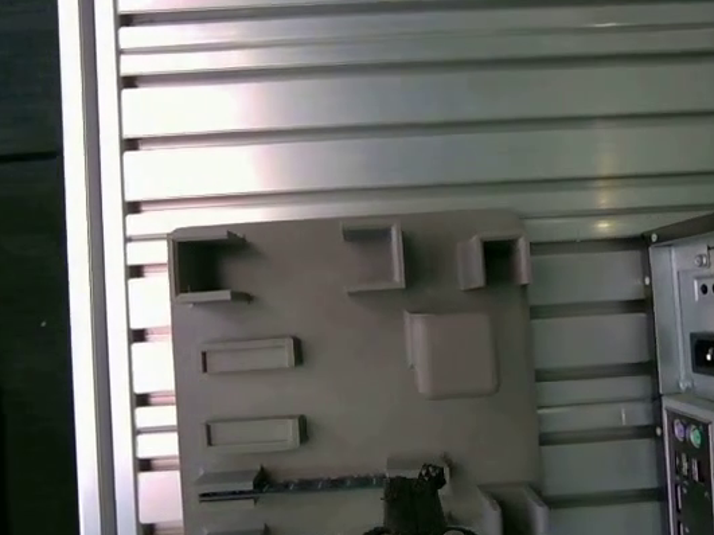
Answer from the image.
### is the surface at (382, 219) behind the metal table slats @ (354, 164) depth-wise
Return a boolean.
False

### Find the distance between the surface at (647, 85) and the metal table slats @ (354, 164). Answer in centimetres. Digits only.
19.5

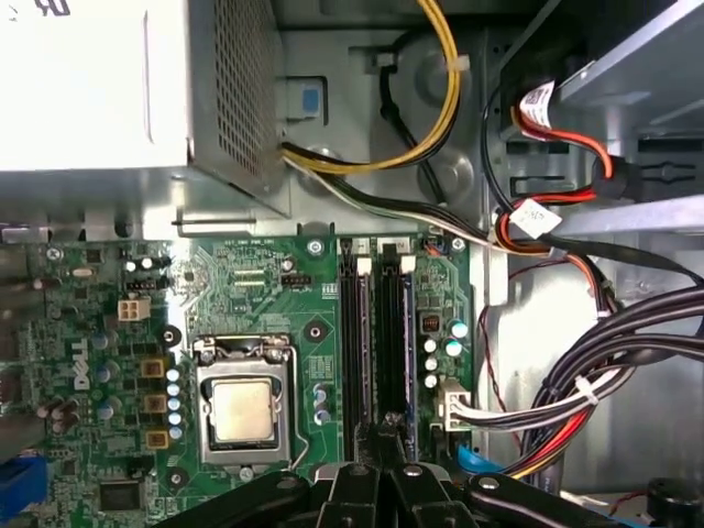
### is the CPU @ (244, 408) behind the surface at (646, 297) depth-wise
Return a boolean.
True

### Find the distance between the surface at (431, 99) and the CPU @ (244, 408). Answer in centimetres. Digits only.
18.8

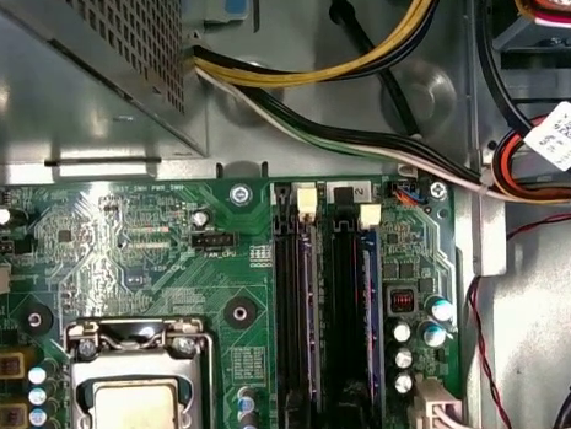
### is the surface at (198, 229) behind the surface at (125, 14) depth-wise
Return a boolean.
True

### Find the distance between the surface at (125, 14) and the white slot clips @ (367, 214). Answer in centimetres. Digits only.
9.4

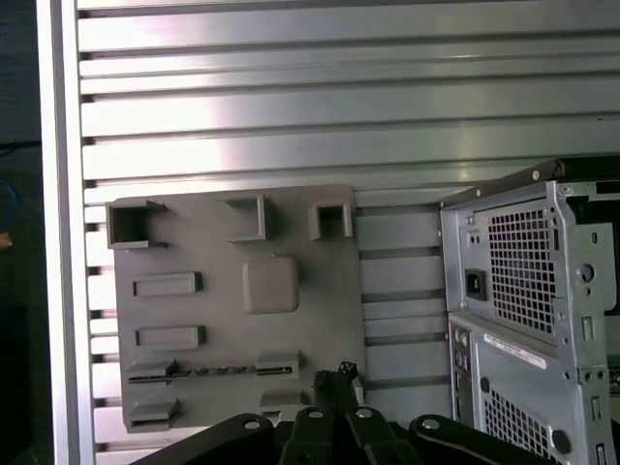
### is the surface at (592, 101) behind the surface at (548, 169) depth-wise
Return a boolean.
True

### Find the distance between the surface at (62, 268) and the surface at (548, 169). Answer in centimetres. Digits only.
38.4

